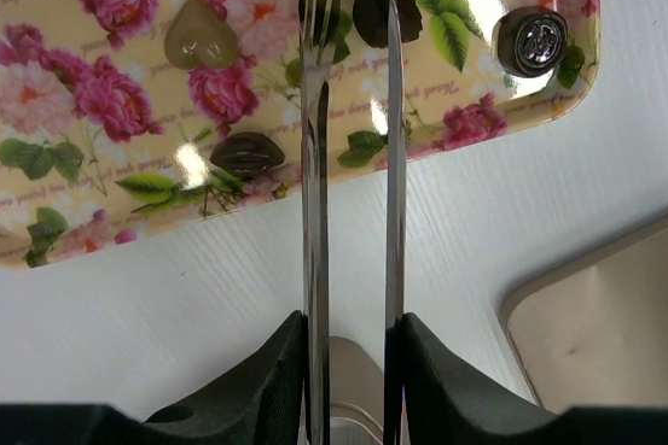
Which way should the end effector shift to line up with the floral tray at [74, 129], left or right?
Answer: Left
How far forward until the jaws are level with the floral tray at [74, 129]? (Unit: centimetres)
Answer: 9.8 centimetres
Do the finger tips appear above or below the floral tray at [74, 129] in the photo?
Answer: Below
